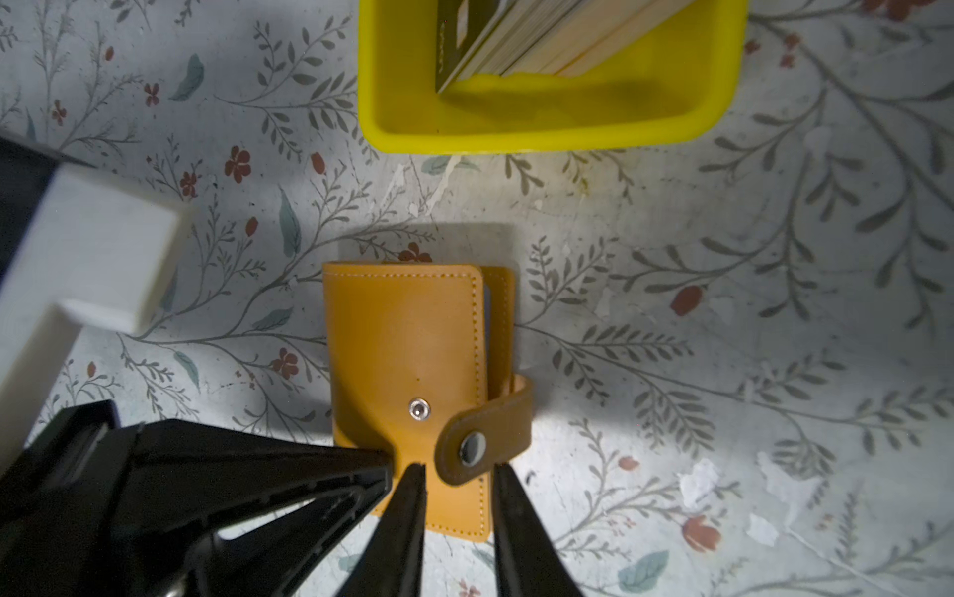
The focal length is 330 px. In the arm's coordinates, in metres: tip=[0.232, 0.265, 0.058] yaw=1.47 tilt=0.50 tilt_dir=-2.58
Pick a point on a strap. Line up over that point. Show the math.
Strap: at (501, 419)
Where the gripper would land: (457, 482)
Offset right in the image ≈ 0.009 m
Offset up in the image ≈ 0.011 m
Image right, in the arm's axes = (cos(yaw), sin(yaw)) = (cos(1.47), sin(1.47)) = (0.101, 0.995)
Image up, in the arm's axes = (-sin(yaw), cos(yaw)) = (-0.995, 0.101)
Move = offset right * image right + offset up * image up = 0.009 * (0.101, 0.995) + 0.011 * (-0.995, 0.101) = (-0.010, 0.010) m
Goal = tip + move = (0.232, 0.265) + (-0.010, 0.010) = (0.222, 0.275) m
Length of the move = sqrt((-0.010)^2 + 0.010^2) = 0.014 m
Already lined up (within 0.02 m)? 0.014 < 0.02, so yes
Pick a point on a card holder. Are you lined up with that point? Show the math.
Card holder: at (409, 334)
Where the gripper would land: (457, 482)
Offset right in the image ≈ -0.028 m
Offset up in the image ≈ 0.033 m
Image right, in the arm's axes = (cos(yaw), sin(yaw)) = (cos(1.47), sin(1.47)) = (0.101, 0.995)
Image up, in the arm's axes = (-sin(yaw), cos(yaw)) = (-0.995, 0.101)
Move = offset right * image right + offset up * image up = -0.028 * (0.101, 0.995) + 0.033 * (-0.995, 0.101) = (-0.036, -0.025) m
Goal = tip + move = (0.232, 0.265) + (-0.036, -0.025) = (0.196, 0.240) m
Length of the move = sqrt((-0.036)^2 + (-0.025)^2) = 0.044 m
Lined up (within 0.02 m)? 0.044 >= 0.02, so no
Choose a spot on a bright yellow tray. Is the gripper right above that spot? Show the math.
Bright yellow tray: at (581, 104)
Where the gripper would land: (457, 482)
Offset right in the image ≈ 0.032 m
Offset up in the image ≈ 0.110 m
Image right, in the arm's axes = (cos(yaw), sin(yaw)) = (cos(1.47), sin(1.47)) = (0.101, 0.995)
Image up, in the arm's axes = (-sin(yaw), cos(yaw)) = (-0.995, 0.101)
Move = offset right * image right + offset up * image up = 0.032 * (0.101, 0.995) + 0.110 * (-0.995, 0.101) = (-0.106, 0.043) m
Goal = tip + move = (0.232, 0.265) + (-0.106, 0.043) = (0.126, 0.308) m
Length of the move = sqrt((-0.106)^2 + 0.043^2) = 0.114 m
Lined up (within 0.02 m)? 0.114 >= 0.02, so no
